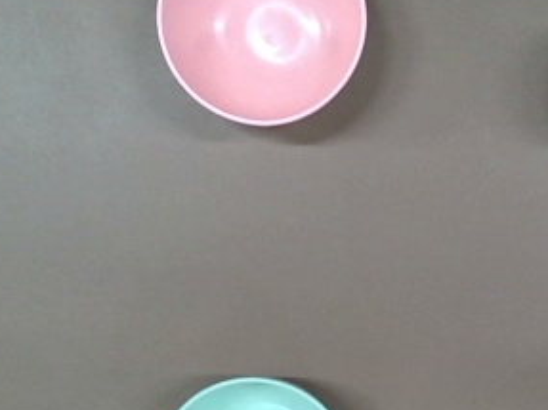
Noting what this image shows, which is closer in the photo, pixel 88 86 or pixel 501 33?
pixel 501 33

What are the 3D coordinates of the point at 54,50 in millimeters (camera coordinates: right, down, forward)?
(-154, -109, 564)

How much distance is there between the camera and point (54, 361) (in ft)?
1.858

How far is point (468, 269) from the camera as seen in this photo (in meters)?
0.523

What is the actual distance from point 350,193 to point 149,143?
149mm

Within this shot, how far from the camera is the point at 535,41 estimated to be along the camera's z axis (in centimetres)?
51.6

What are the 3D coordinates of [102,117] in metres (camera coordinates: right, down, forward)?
(-0.121, -0.062, 0.560)

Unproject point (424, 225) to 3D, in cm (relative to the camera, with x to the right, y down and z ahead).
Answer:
(11.0, 1.5, 52.8)

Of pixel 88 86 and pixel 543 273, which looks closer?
pixel 543 273

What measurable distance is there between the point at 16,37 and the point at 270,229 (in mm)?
228

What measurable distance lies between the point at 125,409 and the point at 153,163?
0.184m

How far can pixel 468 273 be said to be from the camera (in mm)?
523

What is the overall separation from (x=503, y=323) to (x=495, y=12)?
223mm

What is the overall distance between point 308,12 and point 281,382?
26.0 cm

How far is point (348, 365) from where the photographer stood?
0.536m

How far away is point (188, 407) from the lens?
1.734 ft

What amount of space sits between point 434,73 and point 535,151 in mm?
92

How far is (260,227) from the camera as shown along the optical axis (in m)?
0.545

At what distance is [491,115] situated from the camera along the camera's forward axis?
0.521 m

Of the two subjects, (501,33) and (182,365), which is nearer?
(501,33)

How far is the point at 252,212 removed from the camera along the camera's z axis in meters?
0.545
